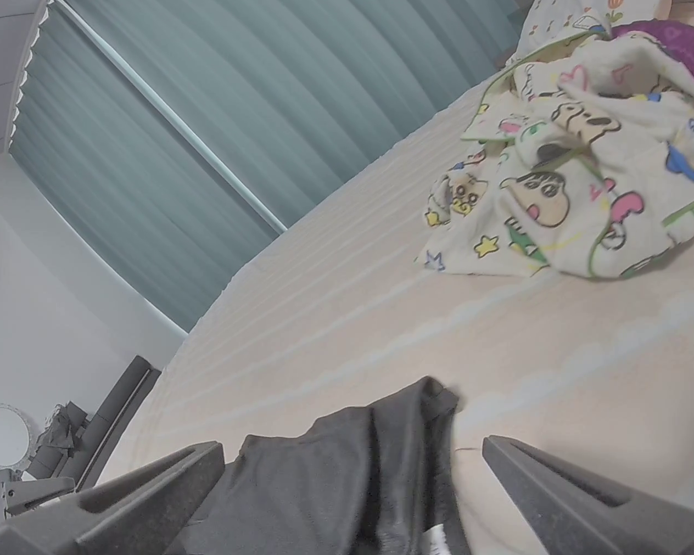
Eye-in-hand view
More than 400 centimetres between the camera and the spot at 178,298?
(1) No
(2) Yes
(1) No

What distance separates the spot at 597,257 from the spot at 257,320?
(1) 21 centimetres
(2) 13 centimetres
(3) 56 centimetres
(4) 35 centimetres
(3) 56 centimetres

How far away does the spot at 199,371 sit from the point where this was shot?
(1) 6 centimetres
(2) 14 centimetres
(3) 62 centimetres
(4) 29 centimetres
(3) 62 centimetres

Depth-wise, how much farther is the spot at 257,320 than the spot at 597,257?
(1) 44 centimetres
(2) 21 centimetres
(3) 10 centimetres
(1) 44 centimetres

